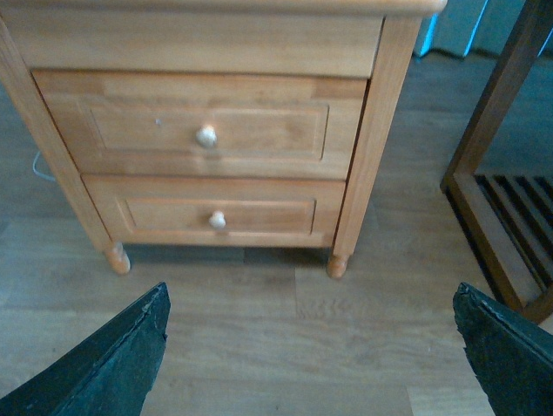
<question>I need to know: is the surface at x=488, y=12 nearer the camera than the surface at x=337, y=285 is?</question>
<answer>No.</answer>
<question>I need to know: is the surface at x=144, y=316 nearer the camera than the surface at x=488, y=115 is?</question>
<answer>Yes.</answer>
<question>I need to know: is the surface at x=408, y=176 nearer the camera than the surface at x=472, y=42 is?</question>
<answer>Yes.</answer>
